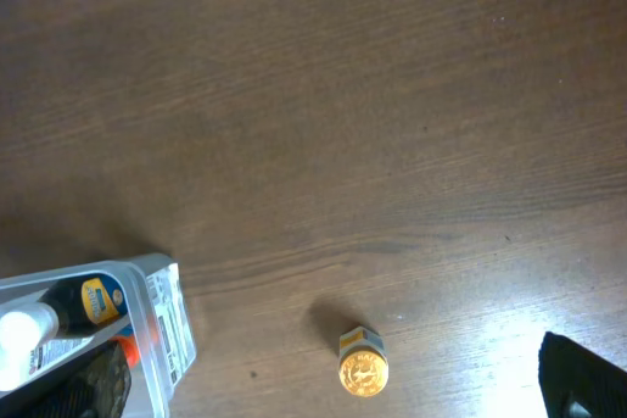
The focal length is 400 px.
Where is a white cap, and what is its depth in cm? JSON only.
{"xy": [27, 328], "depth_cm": 25.6}
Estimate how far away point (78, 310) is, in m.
0.303
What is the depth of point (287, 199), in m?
0.356
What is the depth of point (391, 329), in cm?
36.2
